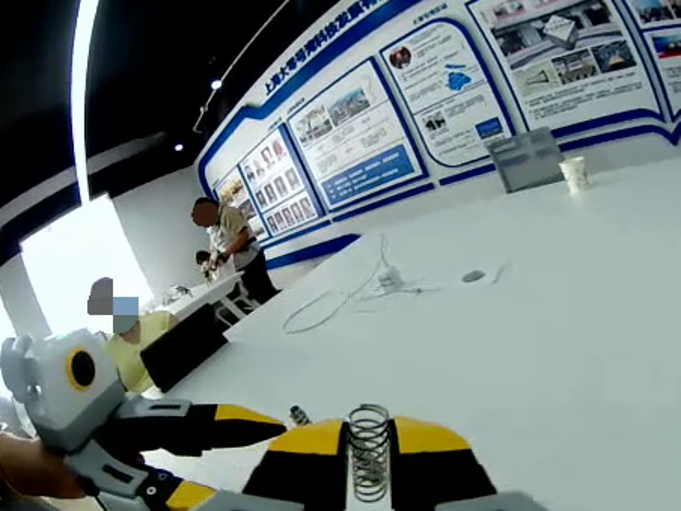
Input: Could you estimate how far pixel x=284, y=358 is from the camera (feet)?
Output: ~2 feet
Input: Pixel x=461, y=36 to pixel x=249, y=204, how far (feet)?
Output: ~11 feet
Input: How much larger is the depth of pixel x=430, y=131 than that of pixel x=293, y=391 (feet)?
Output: ~6 feet
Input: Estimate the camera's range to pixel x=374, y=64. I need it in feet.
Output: ~7 feet
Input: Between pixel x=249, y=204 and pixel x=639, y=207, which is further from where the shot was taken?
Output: pixel x=249, y=204
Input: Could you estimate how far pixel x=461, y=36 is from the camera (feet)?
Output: ~5 feet
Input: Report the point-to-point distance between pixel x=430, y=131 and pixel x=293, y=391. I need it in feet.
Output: ~7 feet
